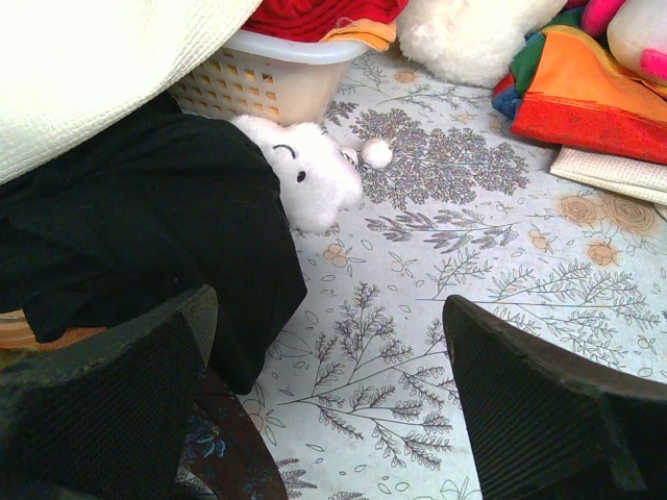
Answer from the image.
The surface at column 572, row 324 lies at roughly 10.5 inches from the camera.
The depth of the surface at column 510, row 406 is 3.7 inches.
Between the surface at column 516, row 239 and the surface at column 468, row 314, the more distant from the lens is the surface at column 516, row 239.
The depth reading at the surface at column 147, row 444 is 3.9 inches.
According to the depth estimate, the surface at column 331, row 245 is 11.5 inches from the camera.
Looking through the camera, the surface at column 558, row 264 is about 11.5 inches away.
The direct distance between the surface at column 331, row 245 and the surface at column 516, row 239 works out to 5.4 inches.
